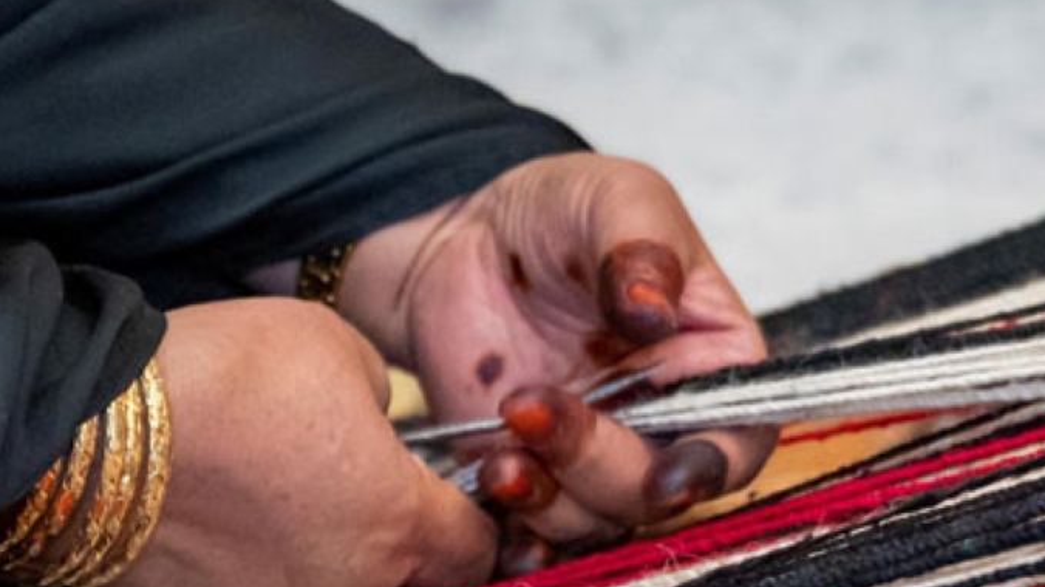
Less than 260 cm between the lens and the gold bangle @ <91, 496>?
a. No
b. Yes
b.
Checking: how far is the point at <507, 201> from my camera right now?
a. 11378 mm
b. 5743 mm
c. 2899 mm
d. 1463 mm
d.
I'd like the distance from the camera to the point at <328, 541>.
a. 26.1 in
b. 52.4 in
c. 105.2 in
b.
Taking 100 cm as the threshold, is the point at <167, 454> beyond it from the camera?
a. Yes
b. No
a.
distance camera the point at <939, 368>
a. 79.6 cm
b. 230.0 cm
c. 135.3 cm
c.
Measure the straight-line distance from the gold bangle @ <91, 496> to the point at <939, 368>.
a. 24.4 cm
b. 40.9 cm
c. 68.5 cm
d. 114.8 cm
a.
